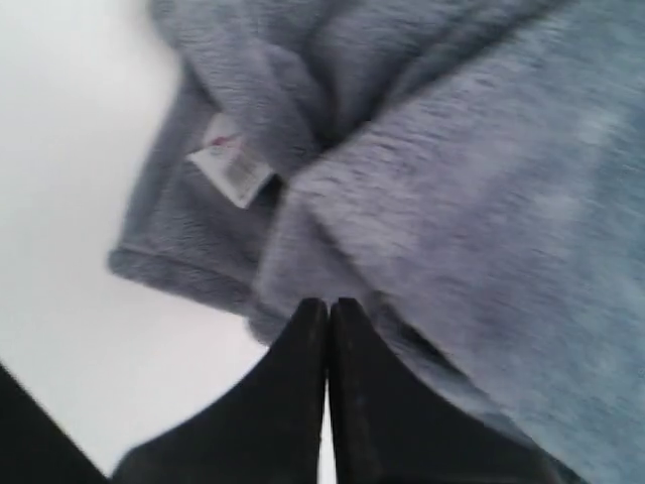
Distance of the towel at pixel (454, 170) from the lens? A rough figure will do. 0.12 m
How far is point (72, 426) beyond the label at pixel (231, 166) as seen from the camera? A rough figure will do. 0.04 m
